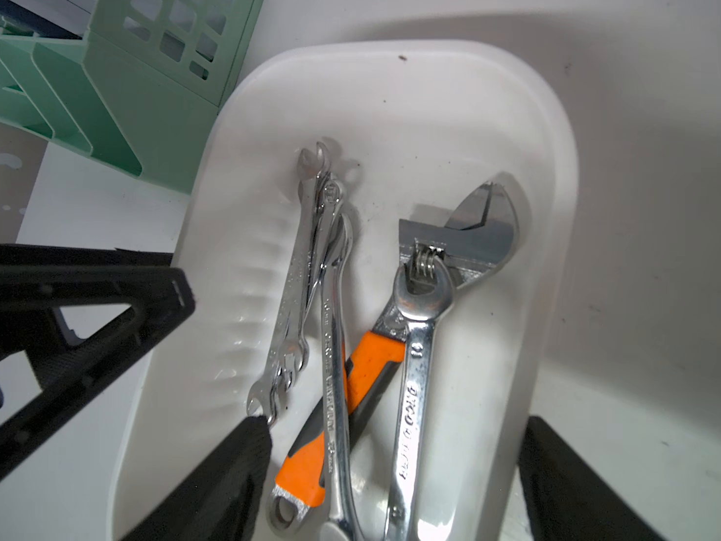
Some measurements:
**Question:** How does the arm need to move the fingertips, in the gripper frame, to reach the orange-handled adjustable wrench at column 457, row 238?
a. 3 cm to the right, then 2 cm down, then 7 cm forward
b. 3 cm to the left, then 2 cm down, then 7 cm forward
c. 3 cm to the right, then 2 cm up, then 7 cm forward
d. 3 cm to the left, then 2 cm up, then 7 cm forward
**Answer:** c

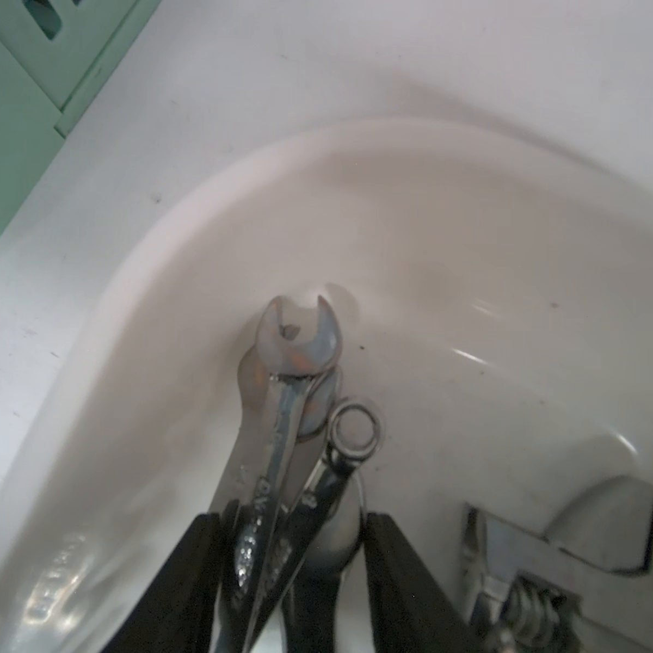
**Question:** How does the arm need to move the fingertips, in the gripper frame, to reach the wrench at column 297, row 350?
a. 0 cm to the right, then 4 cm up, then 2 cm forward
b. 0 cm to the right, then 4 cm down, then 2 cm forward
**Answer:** a

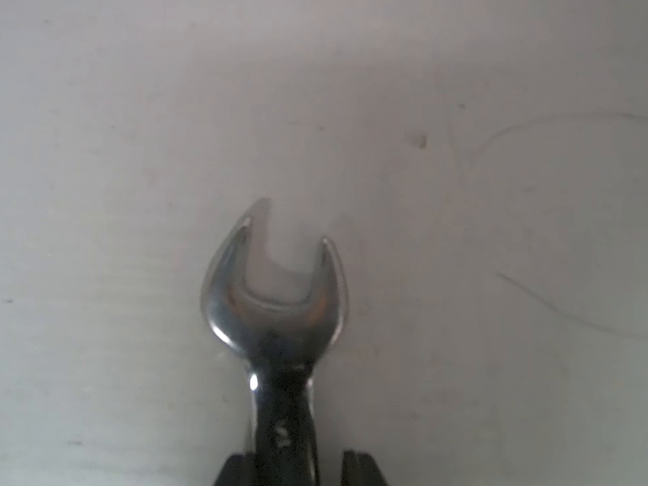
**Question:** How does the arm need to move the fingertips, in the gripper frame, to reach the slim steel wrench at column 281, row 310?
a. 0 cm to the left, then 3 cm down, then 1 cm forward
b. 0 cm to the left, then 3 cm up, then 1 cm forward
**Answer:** b

